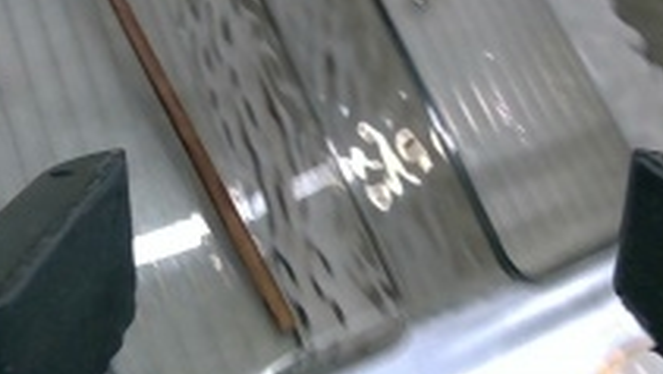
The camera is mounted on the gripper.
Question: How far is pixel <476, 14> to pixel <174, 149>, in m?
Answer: 0.160 metres.

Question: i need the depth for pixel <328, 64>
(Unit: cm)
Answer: 24.0 centimetres.

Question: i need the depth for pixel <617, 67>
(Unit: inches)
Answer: 12.3 inches.

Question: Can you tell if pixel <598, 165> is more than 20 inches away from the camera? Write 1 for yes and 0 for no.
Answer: 0

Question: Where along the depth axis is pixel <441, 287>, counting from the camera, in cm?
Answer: 21.5 centimetres.

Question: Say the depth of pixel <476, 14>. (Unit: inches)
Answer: 12.5 inches.

